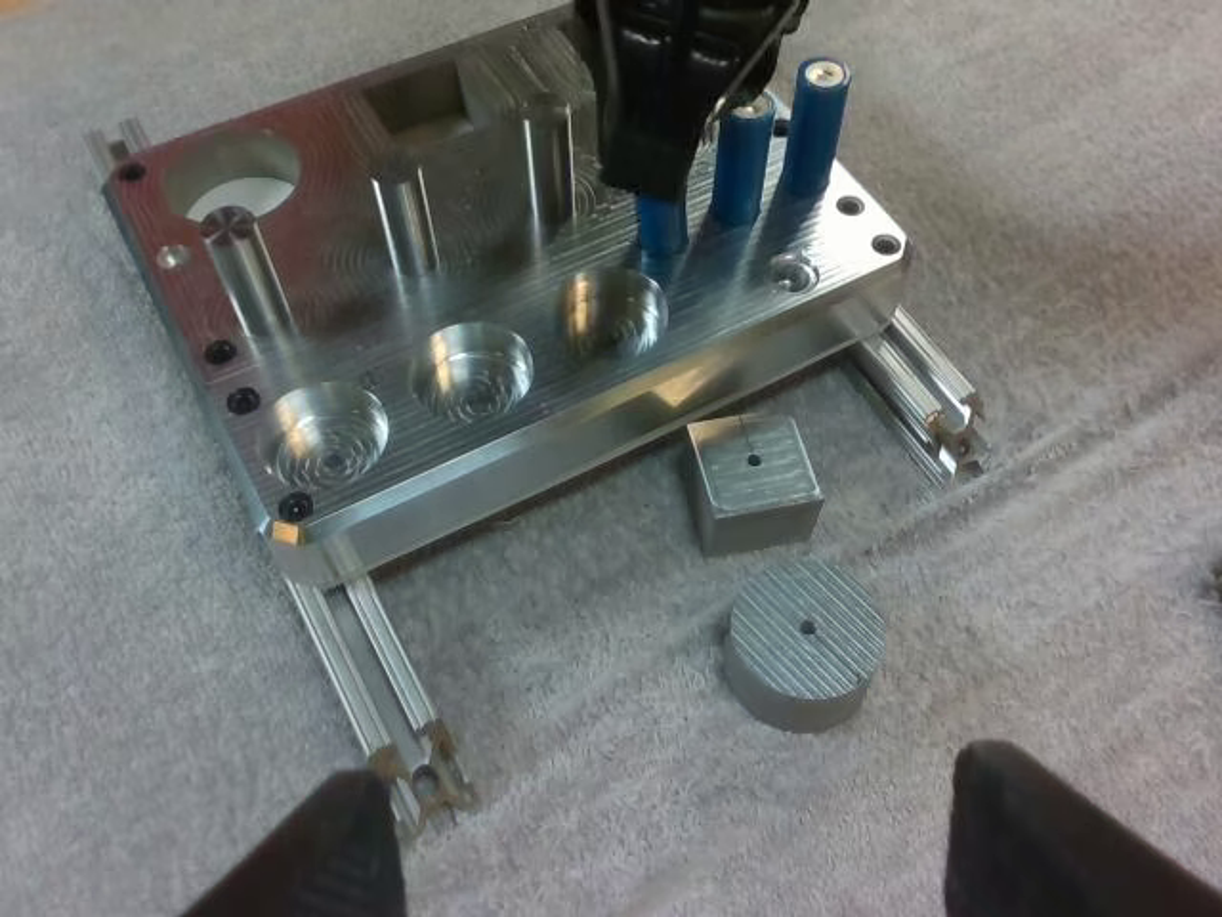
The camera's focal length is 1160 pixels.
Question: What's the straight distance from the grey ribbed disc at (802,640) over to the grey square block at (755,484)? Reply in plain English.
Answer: About 5.8 centimeters, straight-line.

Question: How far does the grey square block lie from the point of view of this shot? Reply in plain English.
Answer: Its depth is about 39.4 centimeters.

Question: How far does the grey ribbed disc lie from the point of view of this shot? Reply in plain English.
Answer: 36.5 centimeters.

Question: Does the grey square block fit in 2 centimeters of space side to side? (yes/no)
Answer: No.

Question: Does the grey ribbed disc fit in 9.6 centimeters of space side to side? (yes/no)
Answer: Yes.

